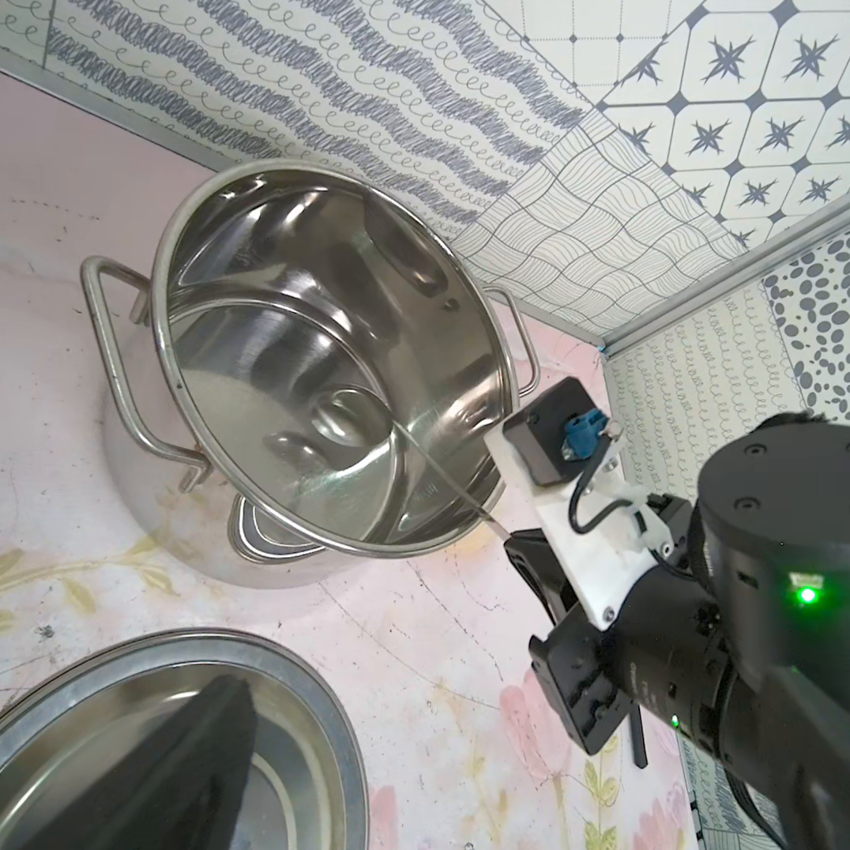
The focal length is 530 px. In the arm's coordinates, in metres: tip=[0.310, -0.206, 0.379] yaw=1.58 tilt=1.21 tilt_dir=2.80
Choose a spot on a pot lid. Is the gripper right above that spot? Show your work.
Pot lid: at (75, 727)
Spot straight below the gripper: (99, 769)
Offset right in the image ≈ -0.020 m
Offset up in the image ≈ 0.018 m
Image right, in the arm's axes = (cos(yaw), sin(yaw)) = (cos(1.58), sin(1.58)) = (-0.009, 1.000)
Image up, in the arm's axes = (-sin(yaw), cos(yaw)) = (-1.000, -0.009)
Move = offset right · image right + offset up · image up = -0.020 · (-0.009, 1.000) + 0.018 · (-1.000, -0.009) = (-0.018, -0.020) m
Target = tip + move = (0.310, -0.206) + (-0.018, -0.020) = (0.292, -0.226) m
Distance to move = √((-0.018)² + (-0.020)²) = 0.027 m
Lined up (within 0.02 m)? 0.027 ≥ 0.02, so no
